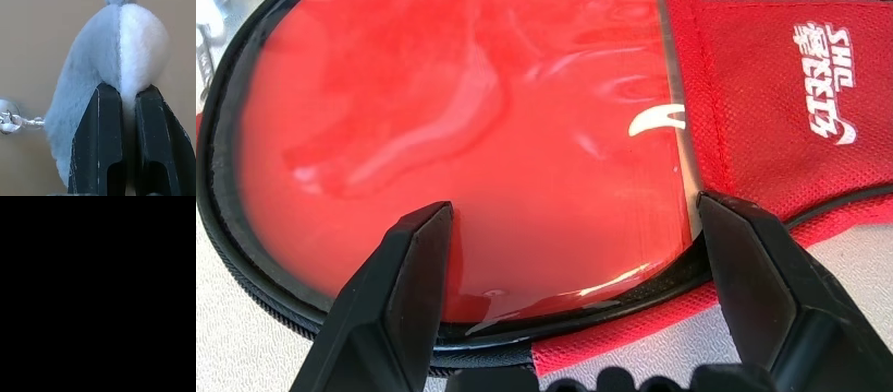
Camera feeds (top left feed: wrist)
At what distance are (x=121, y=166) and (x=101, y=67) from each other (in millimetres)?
49

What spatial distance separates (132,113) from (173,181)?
3.7 centimetres

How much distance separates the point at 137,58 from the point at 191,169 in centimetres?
4.9

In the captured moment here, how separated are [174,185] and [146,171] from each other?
0.011 metres

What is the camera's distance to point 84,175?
8.2 cm

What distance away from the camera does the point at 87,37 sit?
0.421 feet

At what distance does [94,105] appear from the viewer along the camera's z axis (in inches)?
4.24

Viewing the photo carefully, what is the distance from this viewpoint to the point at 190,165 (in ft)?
0.273

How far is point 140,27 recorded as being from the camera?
117mm

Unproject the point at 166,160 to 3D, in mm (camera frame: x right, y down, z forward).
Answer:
(19, 18, 83)

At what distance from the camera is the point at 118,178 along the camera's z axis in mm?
87

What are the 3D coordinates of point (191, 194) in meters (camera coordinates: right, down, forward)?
(0.024, 0.024, 0.075)

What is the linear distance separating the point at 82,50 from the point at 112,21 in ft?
0.064

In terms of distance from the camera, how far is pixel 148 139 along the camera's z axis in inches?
3.54

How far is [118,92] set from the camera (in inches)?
4.49

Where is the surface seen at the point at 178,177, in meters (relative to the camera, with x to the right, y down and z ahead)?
(0.021, 0.021, 0.079)

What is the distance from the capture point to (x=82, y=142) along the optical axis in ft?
0.307
